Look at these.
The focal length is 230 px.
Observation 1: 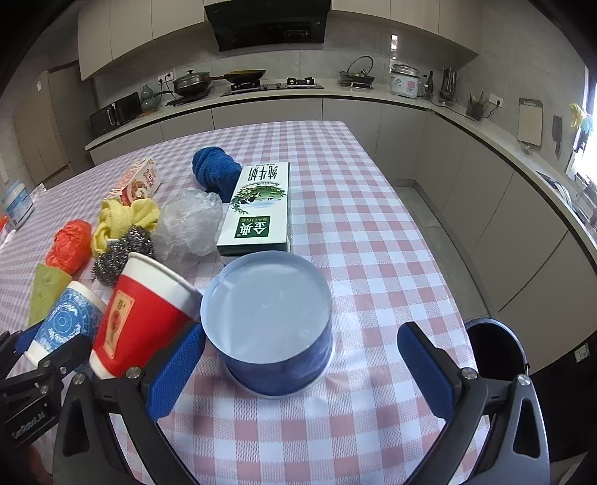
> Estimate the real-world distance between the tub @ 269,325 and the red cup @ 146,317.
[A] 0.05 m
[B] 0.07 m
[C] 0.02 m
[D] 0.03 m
[B]
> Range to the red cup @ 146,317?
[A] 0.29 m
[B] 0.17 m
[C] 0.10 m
[C]
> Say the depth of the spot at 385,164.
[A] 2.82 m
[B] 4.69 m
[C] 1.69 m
[C]
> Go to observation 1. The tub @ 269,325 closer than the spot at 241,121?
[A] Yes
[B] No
[A]
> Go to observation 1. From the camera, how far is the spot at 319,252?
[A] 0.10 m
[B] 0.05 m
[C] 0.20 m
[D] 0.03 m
[C]
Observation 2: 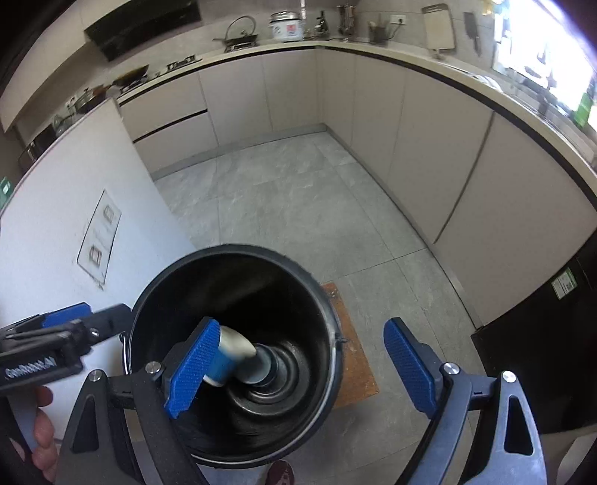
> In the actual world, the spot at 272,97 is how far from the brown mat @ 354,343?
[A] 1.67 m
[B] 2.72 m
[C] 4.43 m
[A]
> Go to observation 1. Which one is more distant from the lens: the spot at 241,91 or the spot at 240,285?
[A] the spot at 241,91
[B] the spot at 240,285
[A]
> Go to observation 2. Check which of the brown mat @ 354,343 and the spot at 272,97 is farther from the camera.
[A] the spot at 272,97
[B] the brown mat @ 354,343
[A]
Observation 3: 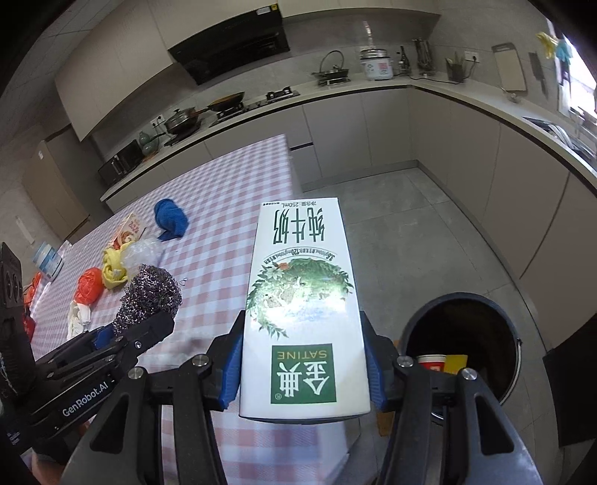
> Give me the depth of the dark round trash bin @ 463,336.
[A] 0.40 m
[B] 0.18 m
[A]
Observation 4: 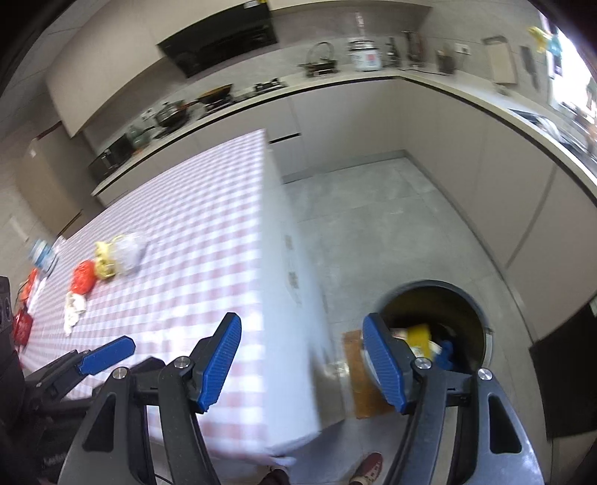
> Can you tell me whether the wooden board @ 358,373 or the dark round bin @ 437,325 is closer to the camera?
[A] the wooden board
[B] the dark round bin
[B]
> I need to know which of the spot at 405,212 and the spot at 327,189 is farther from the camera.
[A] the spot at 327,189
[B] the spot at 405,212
[A]
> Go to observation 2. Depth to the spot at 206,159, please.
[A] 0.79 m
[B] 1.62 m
[B]
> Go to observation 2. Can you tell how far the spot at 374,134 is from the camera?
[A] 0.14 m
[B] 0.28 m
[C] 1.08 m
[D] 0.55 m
[C]
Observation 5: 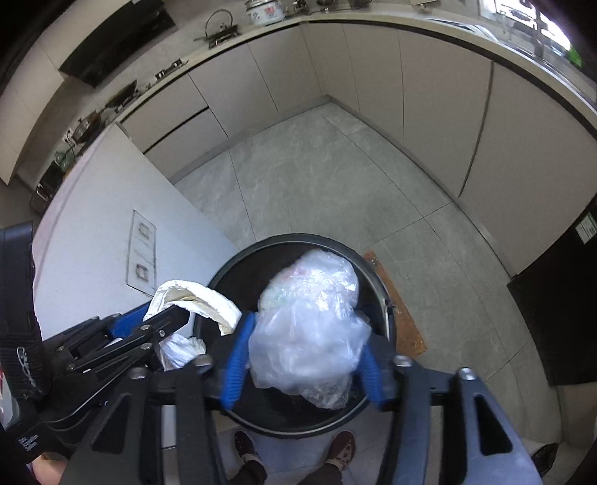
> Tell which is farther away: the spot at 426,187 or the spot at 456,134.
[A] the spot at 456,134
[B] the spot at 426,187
[B]
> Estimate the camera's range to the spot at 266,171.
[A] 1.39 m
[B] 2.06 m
[A]
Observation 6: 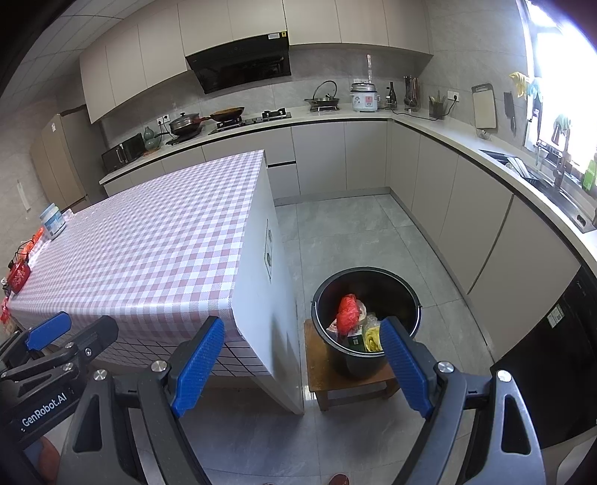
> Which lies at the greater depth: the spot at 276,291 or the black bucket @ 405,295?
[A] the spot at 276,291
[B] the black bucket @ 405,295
[A]
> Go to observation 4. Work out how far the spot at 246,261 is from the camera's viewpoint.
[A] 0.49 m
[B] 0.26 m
[B]
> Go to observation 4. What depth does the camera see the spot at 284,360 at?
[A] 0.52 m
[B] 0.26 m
[B]
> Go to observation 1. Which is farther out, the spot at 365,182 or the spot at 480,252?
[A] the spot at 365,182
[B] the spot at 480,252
[B]
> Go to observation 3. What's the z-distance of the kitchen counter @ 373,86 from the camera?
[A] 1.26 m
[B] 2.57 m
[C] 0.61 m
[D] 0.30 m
[A]
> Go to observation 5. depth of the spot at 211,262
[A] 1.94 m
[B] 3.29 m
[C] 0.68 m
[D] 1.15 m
[C]
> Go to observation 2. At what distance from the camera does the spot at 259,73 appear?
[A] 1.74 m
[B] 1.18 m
[B]
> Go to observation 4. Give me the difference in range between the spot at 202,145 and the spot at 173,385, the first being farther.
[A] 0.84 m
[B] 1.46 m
[B]
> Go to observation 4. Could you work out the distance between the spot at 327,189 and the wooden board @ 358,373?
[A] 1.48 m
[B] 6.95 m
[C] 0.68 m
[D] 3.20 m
[A]
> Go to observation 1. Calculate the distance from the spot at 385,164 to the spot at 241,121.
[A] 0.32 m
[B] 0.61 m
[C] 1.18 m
[C]
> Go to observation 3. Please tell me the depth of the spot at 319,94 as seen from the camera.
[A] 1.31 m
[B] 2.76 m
[A]
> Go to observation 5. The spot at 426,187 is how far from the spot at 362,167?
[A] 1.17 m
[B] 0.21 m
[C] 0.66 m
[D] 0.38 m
[D]
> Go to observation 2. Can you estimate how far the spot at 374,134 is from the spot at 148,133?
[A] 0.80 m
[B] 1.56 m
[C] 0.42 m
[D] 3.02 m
[B]
